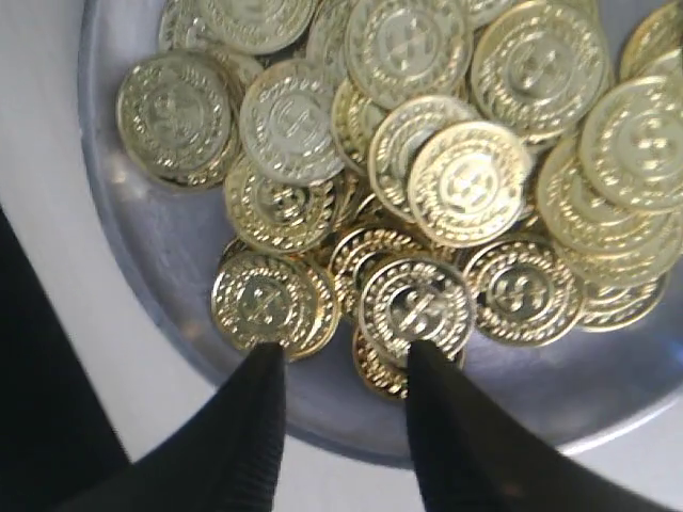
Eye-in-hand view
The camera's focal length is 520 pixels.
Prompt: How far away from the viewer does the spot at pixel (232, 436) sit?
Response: Roughly 3.1 inches from the viewpoint.

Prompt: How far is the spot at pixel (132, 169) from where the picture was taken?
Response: Roughly 6.4 inches from the viewpoint.

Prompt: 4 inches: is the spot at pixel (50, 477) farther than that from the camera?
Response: yes

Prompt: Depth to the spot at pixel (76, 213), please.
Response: Close to 6.9 inches.

